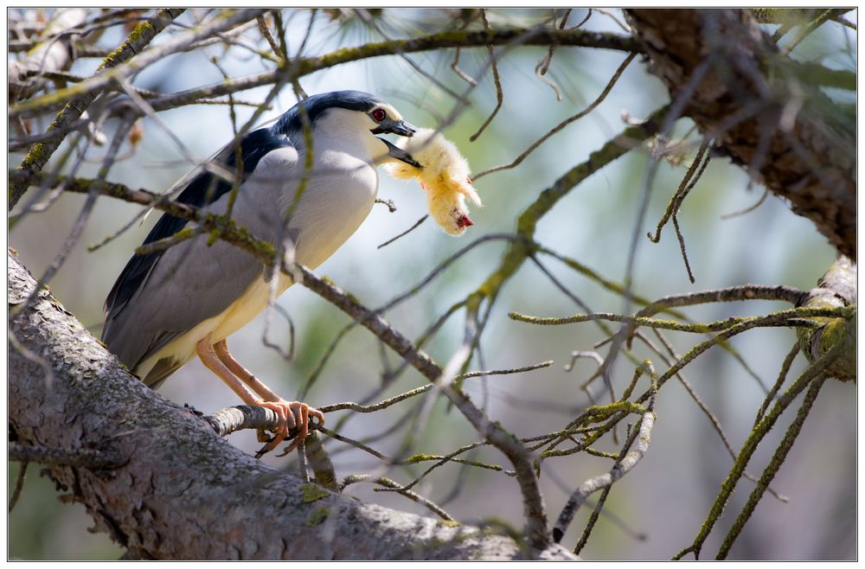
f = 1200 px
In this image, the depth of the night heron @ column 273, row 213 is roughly 1.5 m.
